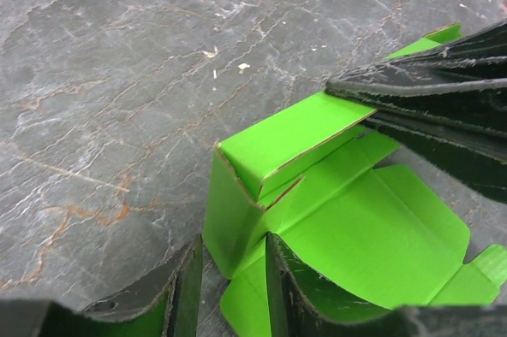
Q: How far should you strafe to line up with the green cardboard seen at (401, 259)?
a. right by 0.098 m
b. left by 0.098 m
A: a
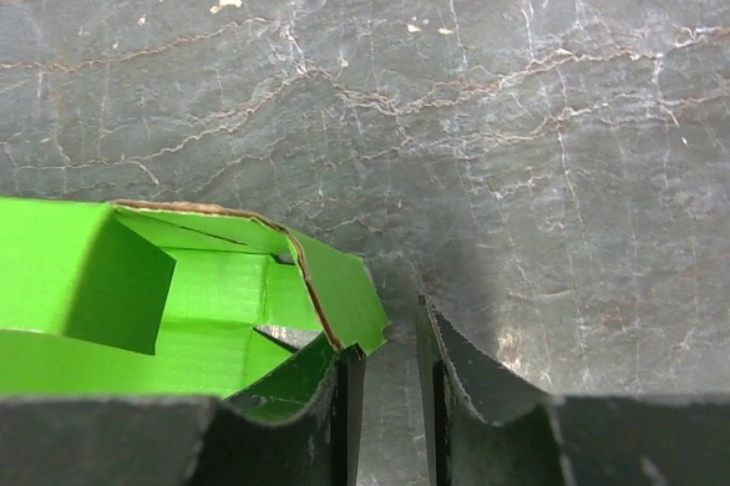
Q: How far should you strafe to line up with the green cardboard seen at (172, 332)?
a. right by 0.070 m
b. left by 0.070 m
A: b
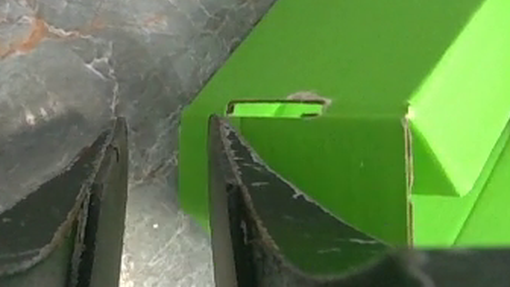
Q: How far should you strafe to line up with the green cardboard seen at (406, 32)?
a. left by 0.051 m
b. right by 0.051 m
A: b
